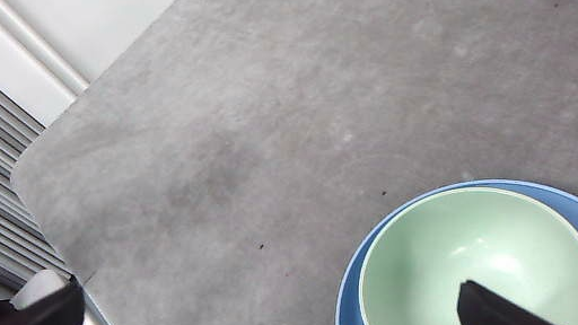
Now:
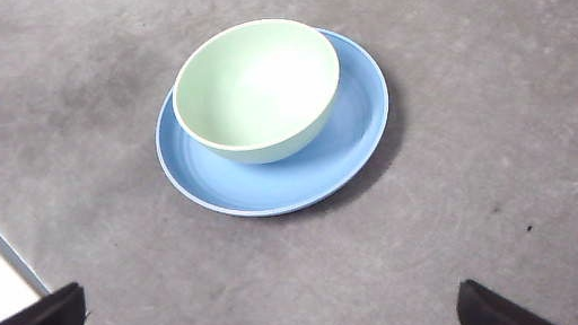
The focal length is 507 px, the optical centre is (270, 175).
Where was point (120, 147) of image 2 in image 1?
[219, 246]
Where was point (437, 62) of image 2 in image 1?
[542, 137]
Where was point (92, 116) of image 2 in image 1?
[194, 216]
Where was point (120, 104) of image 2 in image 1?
[218, 202]
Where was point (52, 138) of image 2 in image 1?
[161, 238]
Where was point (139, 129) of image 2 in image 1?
[235, 227]
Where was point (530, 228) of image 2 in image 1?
out of view
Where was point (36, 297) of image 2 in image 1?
out of view
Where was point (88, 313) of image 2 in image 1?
out of view
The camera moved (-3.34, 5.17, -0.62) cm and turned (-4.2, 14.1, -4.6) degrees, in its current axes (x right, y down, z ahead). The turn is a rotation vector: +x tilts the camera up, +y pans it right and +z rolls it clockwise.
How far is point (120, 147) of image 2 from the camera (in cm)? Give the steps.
In image 1: (219, 246)
Lens distortion: small
With the camera's turn undone = (219, 246) rotated by (4.2, -14.1, 4.6) degrees = (84, 202)
Disparity in y = 202 - 147 = 55 px
Pixels from centre = 202 - 175 = 27 px
Depth = (focal length * move down - pixels from centre * move ahead) / disparity = (507 * 5.17 - 27 * (-0.62)) / 55 = (2621.19 - (-16.74)) / 55 = 2637.93 / 55 = 48.0 cm
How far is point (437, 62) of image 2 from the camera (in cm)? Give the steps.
In image 1: (542, 137)
Lens distortion: small
With the camera's turn undone = (542, 137) rotated by (4.2, -14.1, 4.6) degrees = (402, 120)
Disparity in y = 120 - 62 = 58 px
Pixels from centre = 120 - 175 = -55 px
Depth = (focal length * move down - pixels from centre * move ahead) / disparity = (507 * 5.17 - (-55) * (-0.62)) / 58 = (2621.19 - 34.1) / 58 = 2587.09 / 58 = 44.6 cm
